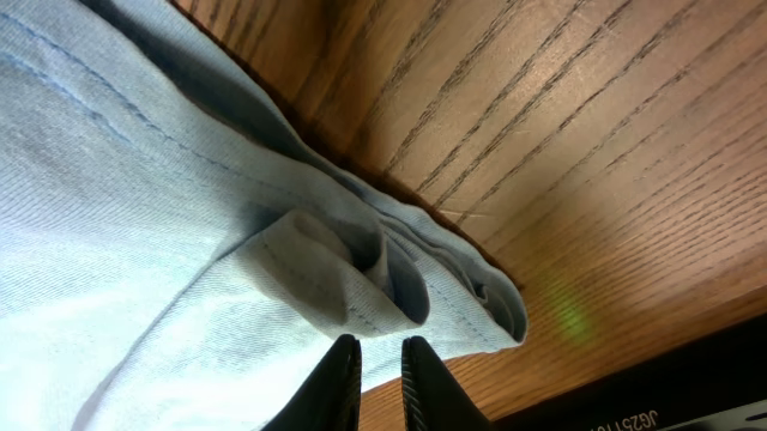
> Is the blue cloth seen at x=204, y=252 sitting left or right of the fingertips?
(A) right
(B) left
B
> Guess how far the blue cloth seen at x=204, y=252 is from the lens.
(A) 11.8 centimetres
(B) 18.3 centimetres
A
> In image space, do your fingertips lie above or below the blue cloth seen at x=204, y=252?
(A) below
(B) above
A
